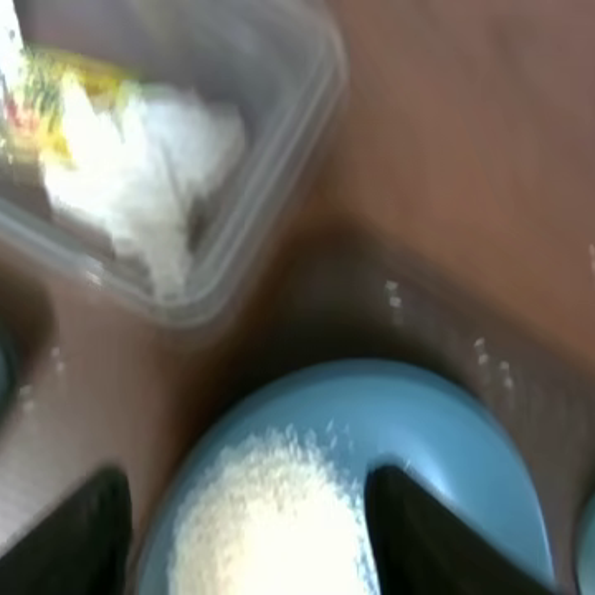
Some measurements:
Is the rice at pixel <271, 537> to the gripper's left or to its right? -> right
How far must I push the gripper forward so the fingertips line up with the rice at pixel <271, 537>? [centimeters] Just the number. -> 11.6
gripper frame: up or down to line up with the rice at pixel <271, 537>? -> down
